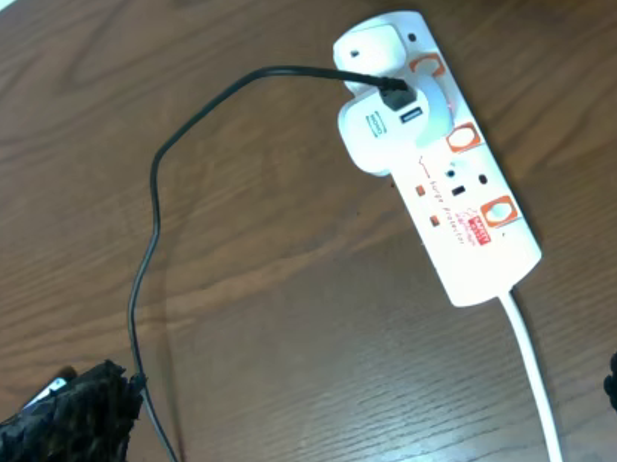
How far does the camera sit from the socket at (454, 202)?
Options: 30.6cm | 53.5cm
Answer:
30.6cm
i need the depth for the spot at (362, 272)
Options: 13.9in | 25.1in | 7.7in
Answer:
13.9in
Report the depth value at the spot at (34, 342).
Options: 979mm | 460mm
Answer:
460mm
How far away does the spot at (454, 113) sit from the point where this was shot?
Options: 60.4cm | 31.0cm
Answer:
31.0cm
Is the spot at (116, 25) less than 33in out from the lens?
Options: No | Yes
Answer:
Yes
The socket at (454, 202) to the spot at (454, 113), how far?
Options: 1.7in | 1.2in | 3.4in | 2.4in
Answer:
2.4in
